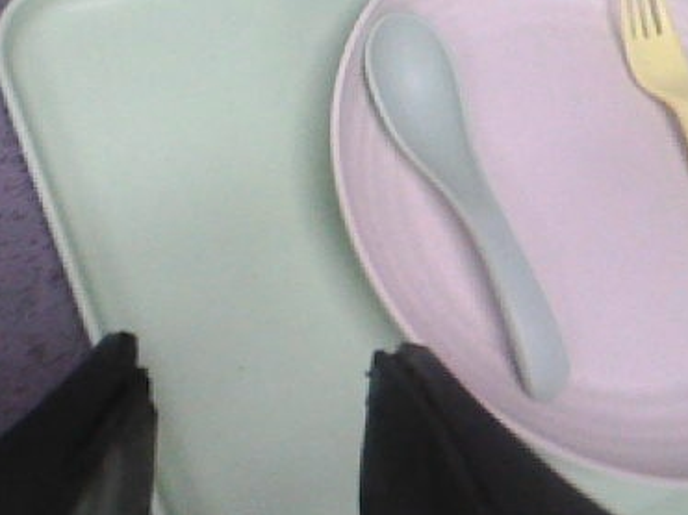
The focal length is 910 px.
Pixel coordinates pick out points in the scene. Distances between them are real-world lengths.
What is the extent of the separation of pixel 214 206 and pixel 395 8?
0.101 m

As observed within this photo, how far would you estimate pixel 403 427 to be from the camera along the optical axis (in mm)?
109

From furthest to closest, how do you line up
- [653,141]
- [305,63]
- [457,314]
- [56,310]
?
[653,141] → [305,63] → [457,314] → [56,310]

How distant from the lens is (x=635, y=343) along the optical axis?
0.339m

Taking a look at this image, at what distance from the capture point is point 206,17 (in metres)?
0.337

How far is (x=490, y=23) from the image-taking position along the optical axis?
36.5cm

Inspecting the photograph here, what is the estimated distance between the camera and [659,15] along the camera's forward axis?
1.257 feet

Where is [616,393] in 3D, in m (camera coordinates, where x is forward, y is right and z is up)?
(0.330, 0.094, -0.047)

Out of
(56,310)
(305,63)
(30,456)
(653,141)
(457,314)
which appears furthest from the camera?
(653,141)

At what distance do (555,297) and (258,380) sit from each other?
112 mm

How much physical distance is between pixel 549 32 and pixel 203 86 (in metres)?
0.146

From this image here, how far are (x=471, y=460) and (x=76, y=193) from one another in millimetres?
239

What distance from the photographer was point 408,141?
1.071 ft

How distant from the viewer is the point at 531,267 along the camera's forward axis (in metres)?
0.336

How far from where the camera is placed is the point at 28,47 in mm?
313

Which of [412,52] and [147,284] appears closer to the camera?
[147,284]

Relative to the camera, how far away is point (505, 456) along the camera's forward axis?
9.3 cm

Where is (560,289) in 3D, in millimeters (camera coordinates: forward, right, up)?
(337, 78, -11)

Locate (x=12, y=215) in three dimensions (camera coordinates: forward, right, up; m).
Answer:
(0.297, -0.111, 0.014)

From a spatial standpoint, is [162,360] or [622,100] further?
[622,100]

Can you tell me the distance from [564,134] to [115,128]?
0.566 ft

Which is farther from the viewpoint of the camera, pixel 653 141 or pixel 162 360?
pixel 653 141

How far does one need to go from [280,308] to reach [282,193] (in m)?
0.042
